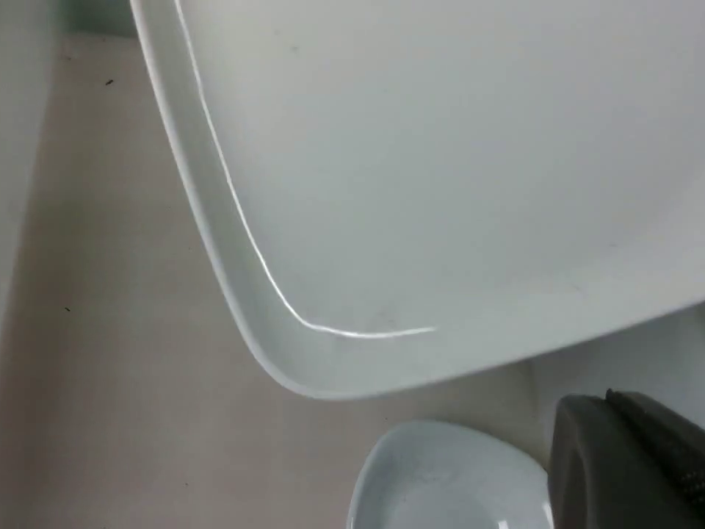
Checking the surface at (x=383, y=95) against the surface at (x=98, y=198), the farther from the camera turns out to be the surface at (x=98, y=198).
In this image, the depth of the surface at (x=53, y=299) is roughly 398mm.
From the viewpoint of this photo, the surface at (x=153, y=114) is 468mm away.
Of the surface at (x=669, y=343) and the surface at (x=369, y=155), the camera is closer to the surface at (x=369, y=155).
The surface at (x=153, y=114) and the surface at (x=369, y=155) are 265mm apart.
The camera's distance to the surface at (x=125, y=331) comes out to 400mm.
A string stretched from the surface at (x=53, y=299) to the surface at (x=669, y=343) would measure 349mm.
